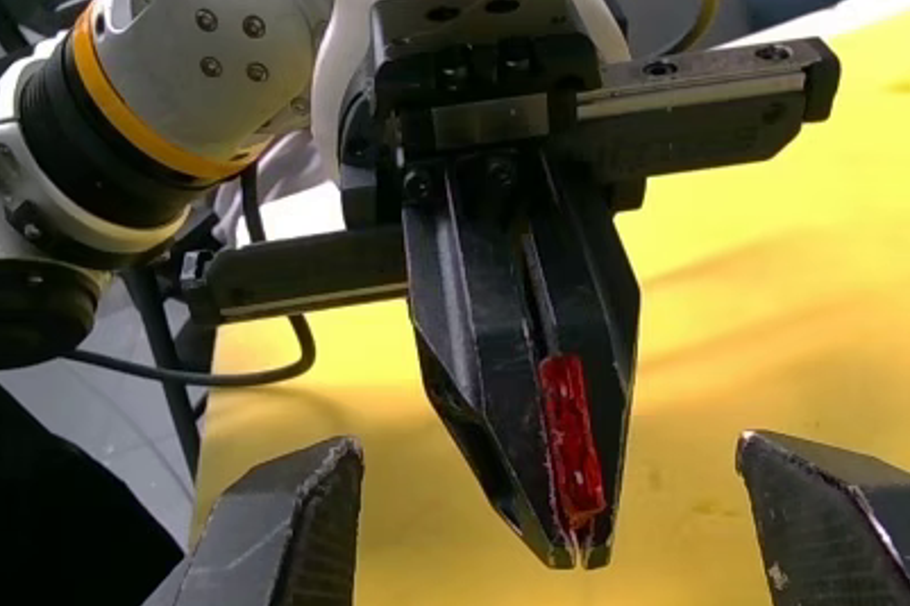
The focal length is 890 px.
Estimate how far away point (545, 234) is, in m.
0.136
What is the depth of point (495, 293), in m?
0.125
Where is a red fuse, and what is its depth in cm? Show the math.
Location: (566, 441)
Edge pixels: (559, 354), (585, 529)
Size in pixels = √((585 - 559)² + (529 - 354)²) = 177 px
Real size ≈ 2.3 cm
Depth = focal length × real size / size in pixels = 890 × 2.3 / 177 = 11.6 cm
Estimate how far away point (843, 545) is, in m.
0.077
